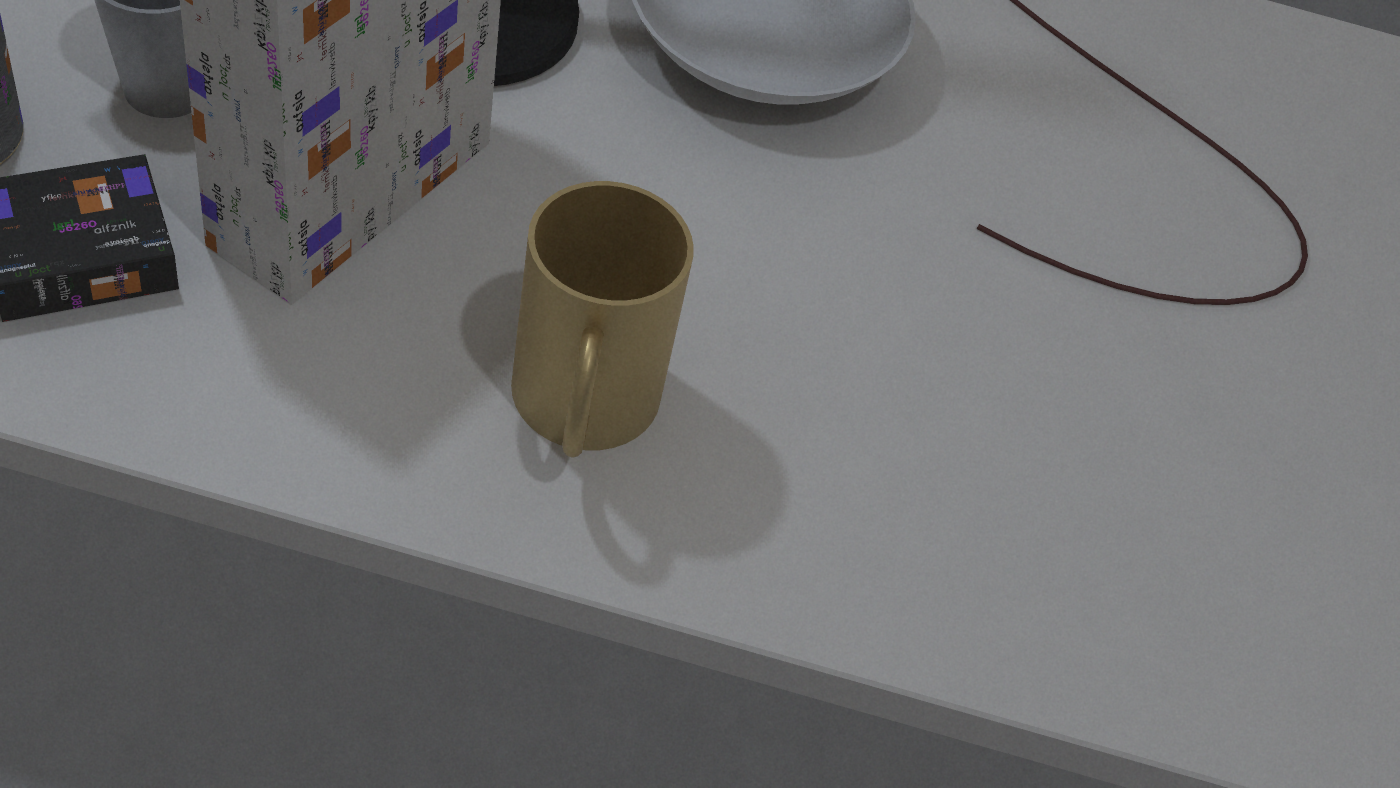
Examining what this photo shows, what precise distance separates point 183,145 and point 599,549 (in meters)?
0.339

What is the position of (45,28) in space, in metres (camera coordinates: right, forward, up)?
(-0.376, 1.000, 0.210)

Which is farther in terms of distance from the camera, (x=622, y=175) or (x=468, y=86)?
(x=622, y=175)

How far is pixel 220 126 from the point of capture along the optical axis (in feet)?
2.745

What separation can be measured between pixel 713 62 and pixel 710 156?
0.252 feet

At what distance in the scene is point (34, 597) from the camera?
5.392 feet

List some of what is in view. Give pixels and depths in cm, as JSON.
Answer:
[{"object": "mug", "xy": [593, 333], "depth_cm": 79.8}]

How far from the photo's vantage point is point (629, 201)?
0.842 m

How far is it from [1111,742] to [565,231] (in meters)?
0.358

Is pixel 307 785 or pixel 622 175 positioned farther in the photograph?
pixel 307 785

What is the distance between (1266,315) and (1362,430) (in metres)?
0.088

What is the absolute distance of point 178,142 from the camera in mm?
963

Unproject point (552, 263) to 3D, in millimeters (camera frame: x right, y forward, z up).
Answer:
(-73, 864, 65)

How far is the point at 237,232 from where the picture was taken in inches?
35.09

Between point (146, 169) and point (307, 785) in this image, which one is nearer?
point (146, 169)

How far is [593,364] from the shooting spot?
791 mm

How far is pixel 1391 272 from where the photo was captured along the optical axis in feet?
3.444

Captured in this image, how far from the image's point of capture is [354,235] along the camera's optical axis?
3.023ft
